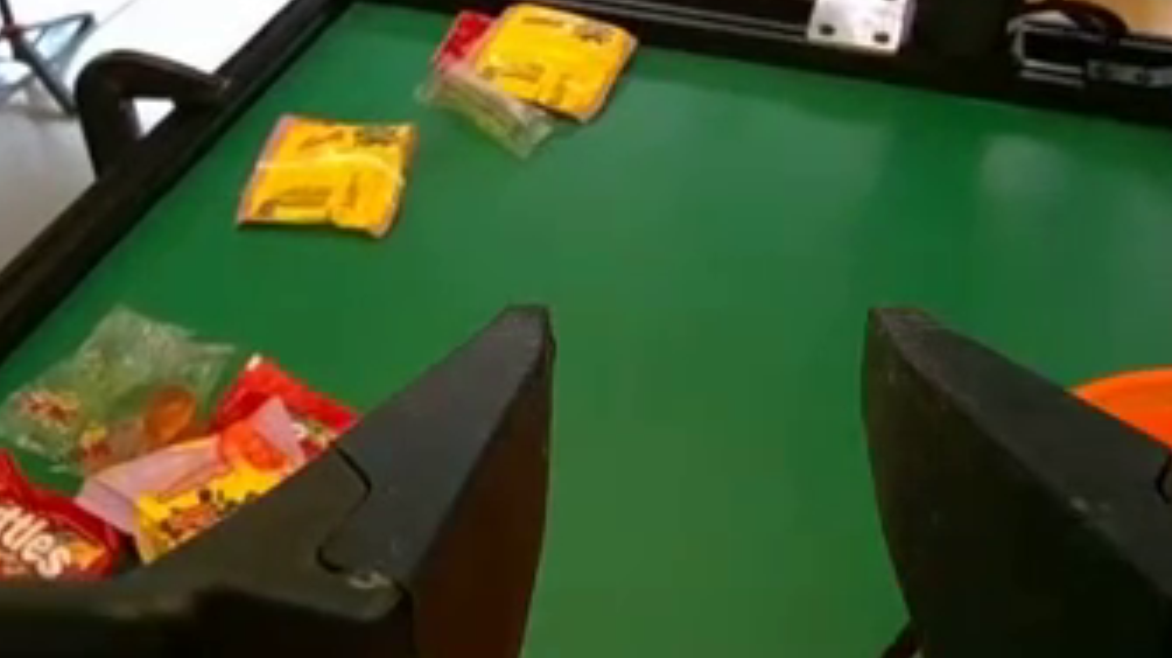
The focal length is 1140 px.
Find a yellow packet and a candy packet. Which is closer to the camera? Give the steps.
Yellow packet: at (554, 54), depth: about 62.5 cm
Candy packet: at (120, 397), depth: about 42.1 cm
Comparison: 42.1 < 62.5
Closer to the camera: candy packet
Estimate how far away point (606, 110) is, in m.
0.601
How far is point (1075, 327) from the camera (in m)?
0.469
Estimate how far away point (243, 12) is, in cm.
248.0
